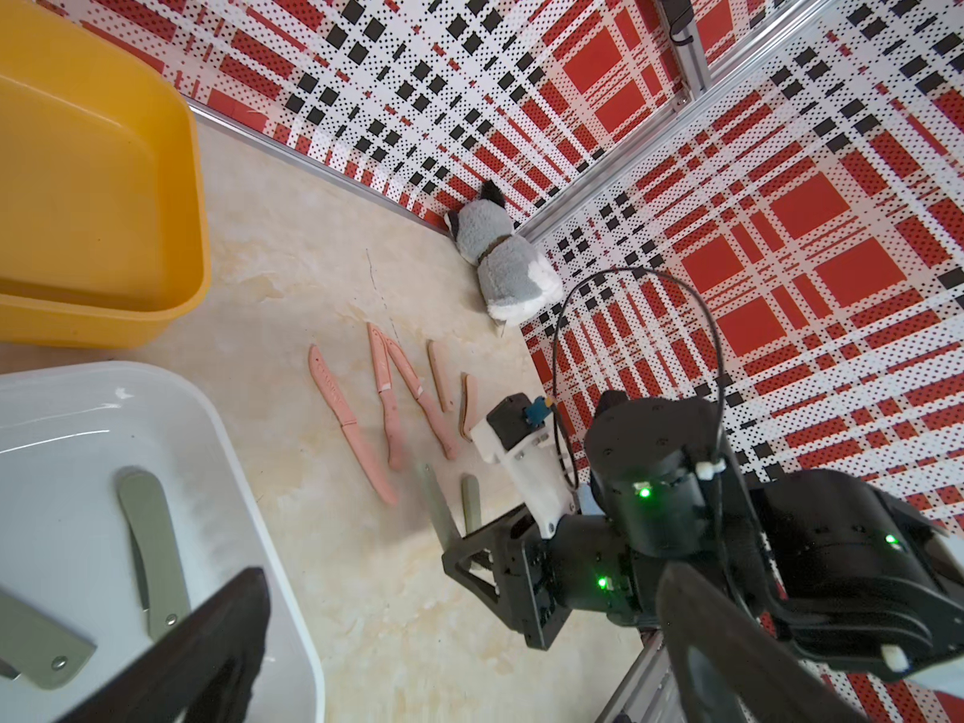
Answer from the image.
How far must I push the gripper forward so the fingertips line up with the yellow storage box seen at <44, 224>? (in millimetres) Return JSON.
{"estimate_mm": 241}

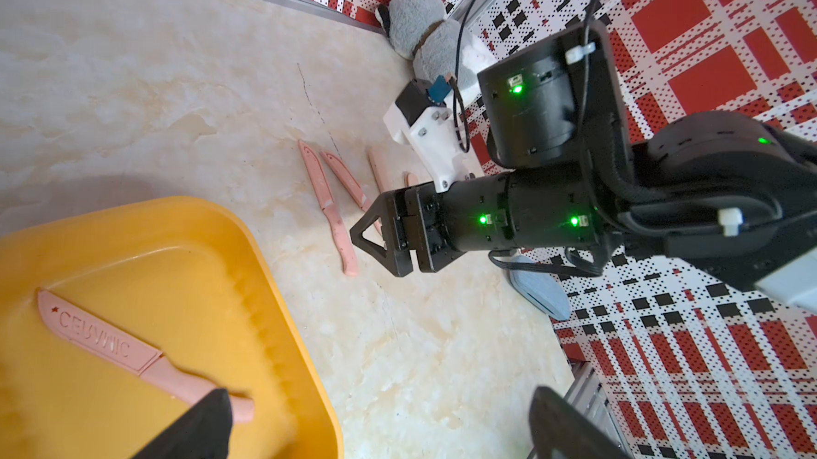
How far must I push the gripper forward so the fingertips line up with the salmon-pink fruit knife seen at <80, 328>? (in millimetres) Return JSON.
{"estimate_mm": 104}

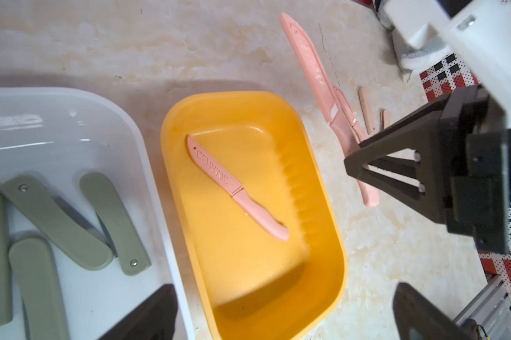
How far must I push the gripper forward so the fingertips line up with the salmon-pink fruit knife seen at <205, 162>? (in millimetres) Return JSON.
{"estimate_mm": 183}

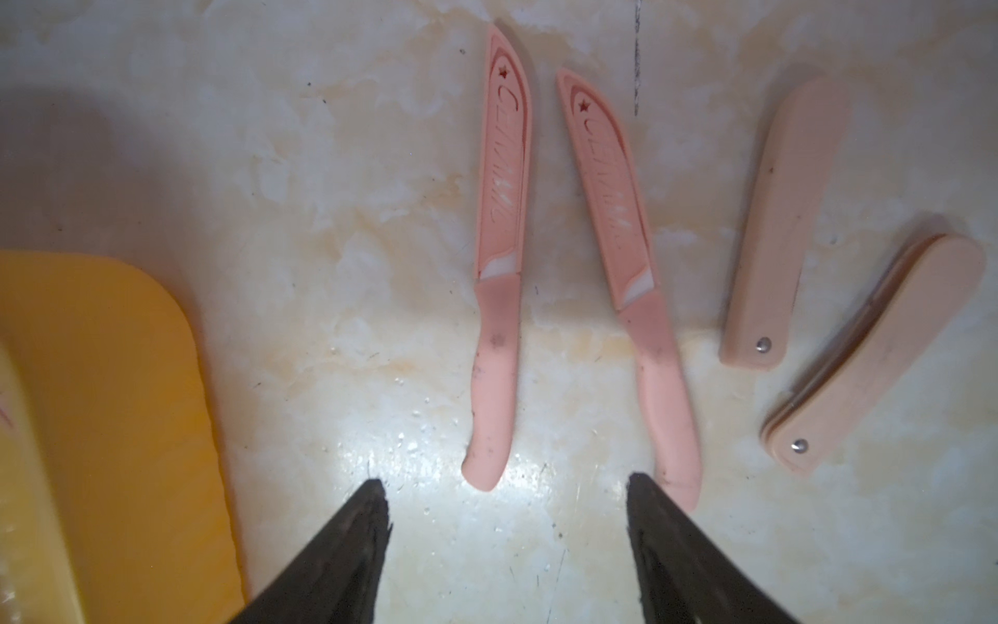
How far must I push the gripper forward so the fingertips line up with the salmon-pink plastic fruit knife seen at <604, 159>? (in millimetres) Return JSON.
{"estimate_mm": 86}

